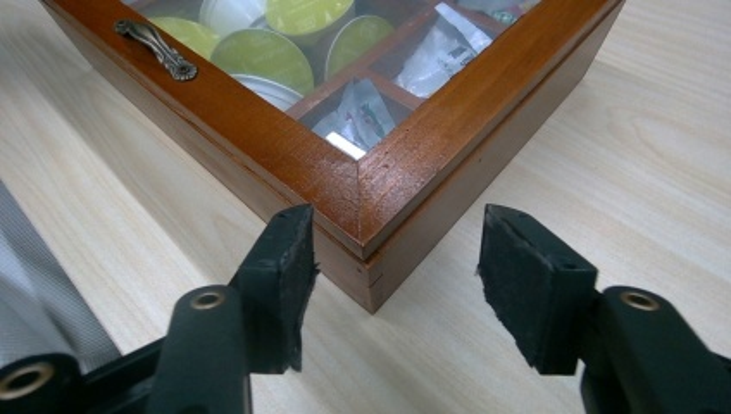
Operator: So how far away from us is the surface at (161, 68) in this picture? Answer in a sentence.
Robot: The surface at (161, 68) sits 14.9 centimetres from the camera.
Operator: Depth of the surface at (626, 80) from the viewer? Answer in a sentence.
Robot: The surface at (626, 80) is at a depth of 22.5 centimetres.
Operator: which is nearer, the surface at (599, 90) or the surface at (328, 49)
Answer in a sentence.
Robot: Comparing the surface at (599, 90) and the surface at (328, 49), the smaller distance from the camera belongs to the surface at (328, 49).
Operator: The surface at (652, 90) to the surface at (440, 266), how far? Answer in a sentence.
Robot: Between the surface at (652, 90) and the surface at (440, 266), the distance is 17.4 centimetres.
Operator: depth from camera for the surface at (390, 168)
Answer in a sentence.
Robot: Measured from the camera, the surface at (390, 168) is 11.9 centimetres away.
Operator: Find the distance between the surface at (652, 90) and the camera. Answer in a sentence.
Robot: From where the picture was taken, the surface at (652, 90) is about 21.9 centimetres away.
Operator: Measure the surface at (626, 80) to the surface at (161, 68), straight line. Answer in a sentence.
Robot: In the real scene, the surface at (626, 80) and the surface at (161, 68) are separated by 25.2 centimetres, point to point.
